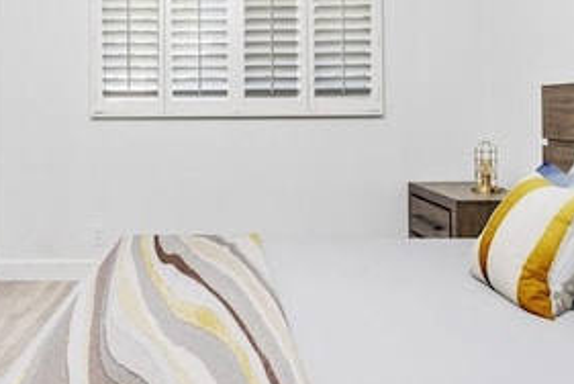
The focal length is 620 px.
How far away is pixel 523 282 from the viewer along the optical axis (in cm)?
188

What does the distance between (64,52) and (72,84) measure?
227 millimetres

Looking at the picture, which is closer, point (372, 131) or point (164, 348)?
point (164, 348)

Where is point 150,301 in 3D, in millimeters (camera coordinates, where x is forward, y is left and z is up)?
(1682, 378, -293)

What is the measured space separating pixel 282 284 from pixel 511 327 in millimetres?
660

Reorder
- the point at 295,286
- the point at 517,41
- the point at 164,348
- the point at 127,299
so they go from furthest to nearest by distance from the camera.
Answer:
1. the point at 517,41
2. the point at 295,286
3. the point at 127,299
4. the point at 164,348

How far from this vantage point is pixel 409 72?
4.22 m

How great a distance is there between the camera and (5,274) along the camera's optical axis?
402 cm

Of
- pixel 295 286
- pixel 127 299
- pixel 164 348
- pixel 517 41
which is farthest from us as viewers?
pixel 517 41

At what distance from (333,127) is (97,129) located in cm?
159

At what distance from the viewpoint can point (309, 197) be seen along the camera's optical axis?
4242 mm

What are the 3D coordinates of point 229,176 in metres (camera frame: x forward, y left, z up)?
(4.16, 0.40, 0.11)

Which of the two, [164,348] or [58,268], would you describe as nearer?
[164,348]

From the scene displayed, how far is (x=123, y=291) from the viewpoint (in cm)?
176

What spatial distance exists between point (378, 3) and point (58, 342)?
333cm

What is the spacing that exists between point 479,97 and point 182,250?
2.74m

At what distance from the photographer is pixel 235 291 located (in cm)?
182

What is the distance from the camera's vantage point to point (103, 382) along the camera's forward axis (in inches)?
48.1

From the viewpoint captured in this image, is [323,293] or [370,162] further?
[370,162]

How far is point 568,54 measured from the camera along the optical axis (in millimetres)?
3320

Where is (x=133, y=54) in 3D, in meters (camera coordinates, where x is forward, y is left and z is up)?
(3.96, 1.03, 0.92)

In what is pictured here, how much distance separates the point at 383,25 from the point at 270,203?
1.40m

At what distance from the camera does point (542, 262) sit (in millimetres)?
1882
